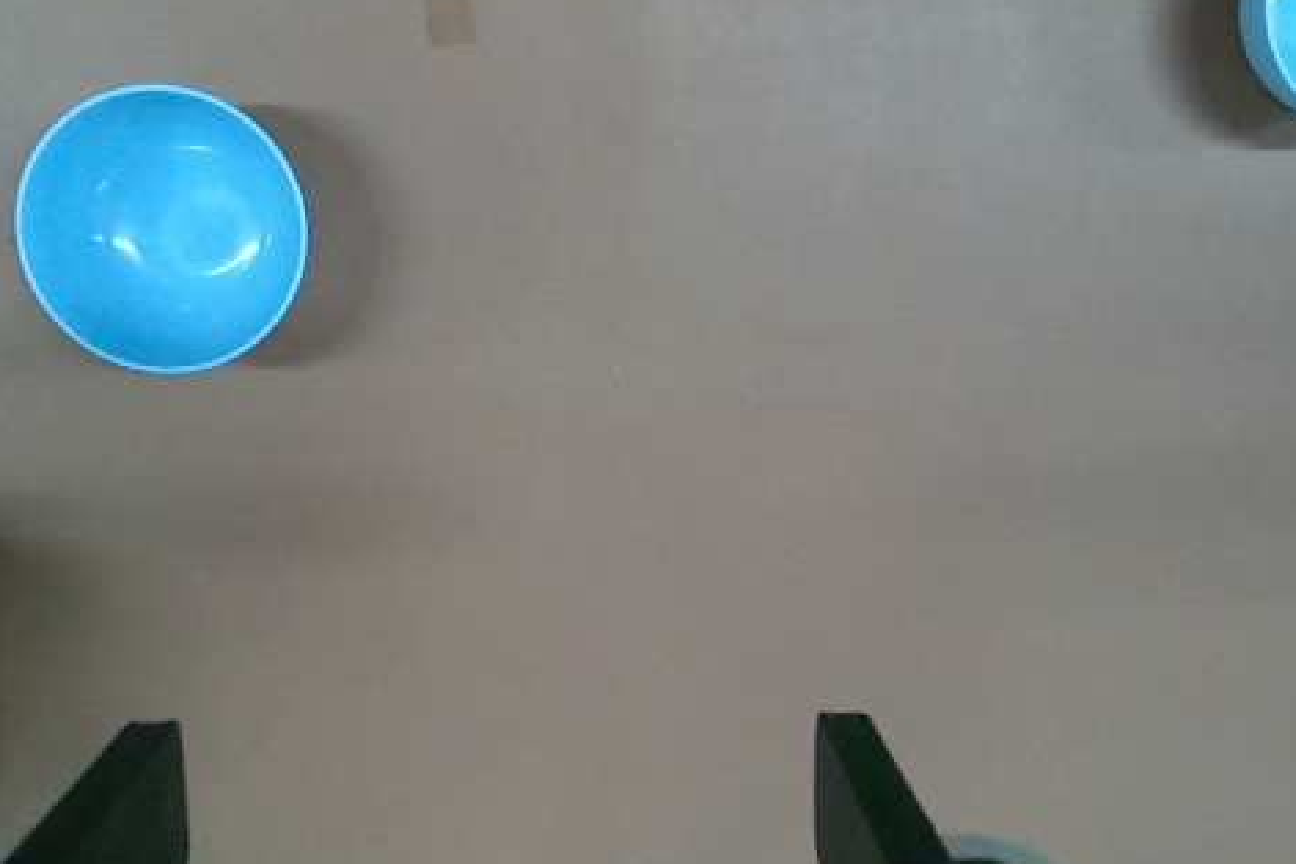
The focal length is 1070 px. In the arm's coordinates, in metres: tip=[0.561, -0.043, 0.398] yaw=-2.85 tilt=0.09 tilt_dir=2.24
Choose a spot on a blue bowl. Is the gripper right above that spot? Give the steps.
Blue bowl: at (158, 210)
Spot straight below the gripper: (527, 321)
Gap right in the image ~ -0.184 m
Gap up in the image ~ 0.064 m
Image right, in the arm's axes = (cos(yaw), sin(yaw)) = (cos(-2.85), sin(-2.85)) = (-0.958, -0.287)
Image up, in the arm's axes = (-sin(yaw), cos(yaw)) = (0.287, -0.958)
Move = gap right * image right + gap up * image up = -0.184 * (-0.958, -0.287) + 0.064 * (0.287, -0.958) = (0.195, -0.009) m
Target = tip + move = (0.561, -0.043) + (0.195, -0.009) = (0.756, -0.052) m
Length of the move = sqrt(0.195**2 + (-0.009)**2) = 0.195 m
Lined up (within 0.02 m)? 0.195 >= 0.02, so no
